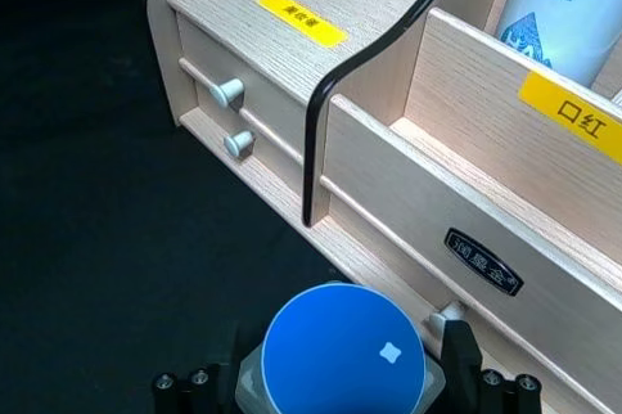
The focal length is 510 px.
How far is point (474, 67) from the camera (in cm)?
20.3
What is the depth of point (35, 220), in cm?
25.5
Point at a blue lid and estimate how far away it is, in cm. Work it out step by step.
Pixel: (342, 352)
Endpoints: (262, 361), (424, 361)
Size in the image = 424 - 262 = 162 px
Real size ≈ 5.2 cm
Depth = focal length × real size / size in the image = 510 × 5.2 / 162 = 16.4 cm
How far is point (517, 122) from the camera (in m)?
0.20
